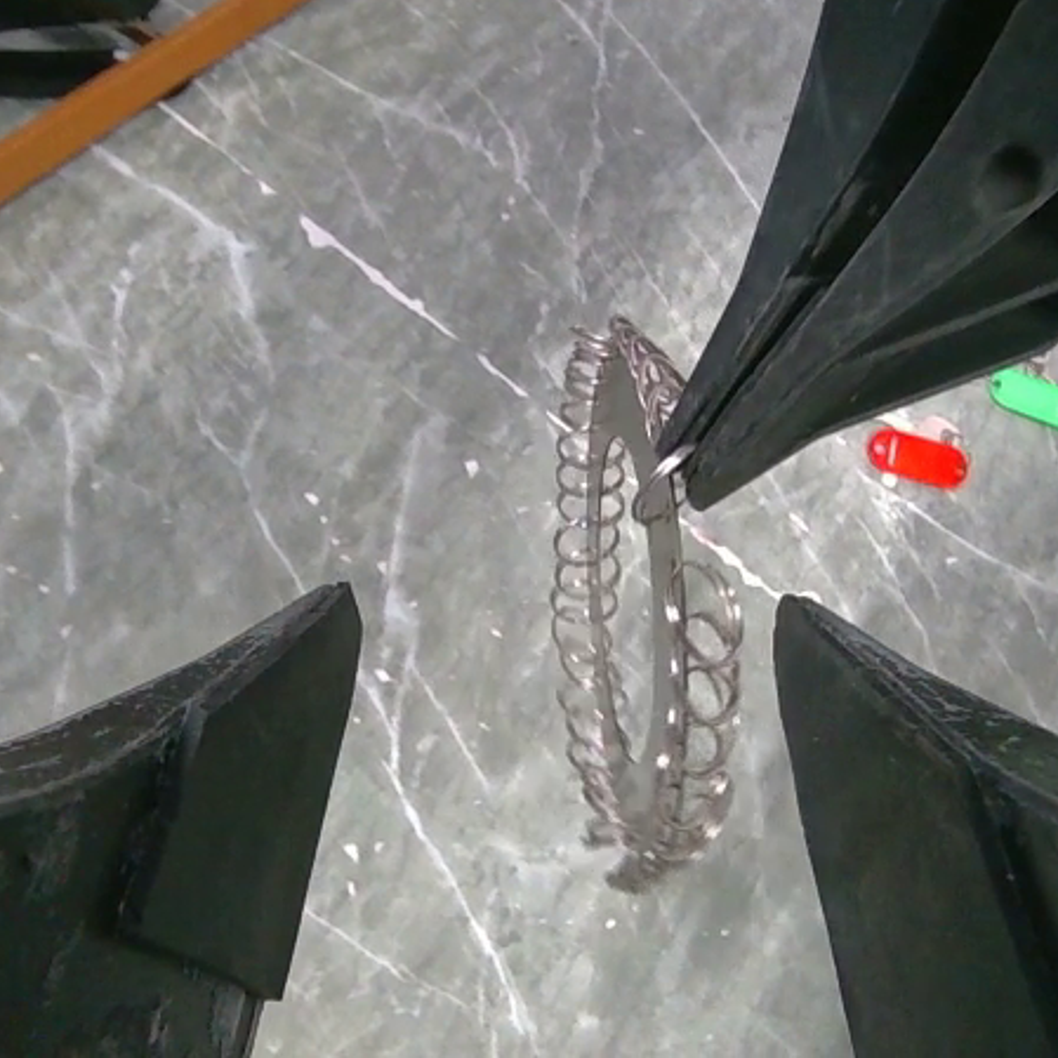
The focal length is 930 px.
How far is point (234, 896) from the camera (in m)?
0.099
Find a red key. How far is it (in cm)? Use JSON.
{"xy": [908, 455], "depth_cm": 43.9}
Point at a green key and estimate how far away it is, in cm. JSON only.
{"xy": [1028, 397], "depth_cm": 45.8}
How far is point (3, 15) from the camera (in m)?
0.412
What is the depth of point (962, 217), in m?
0.127
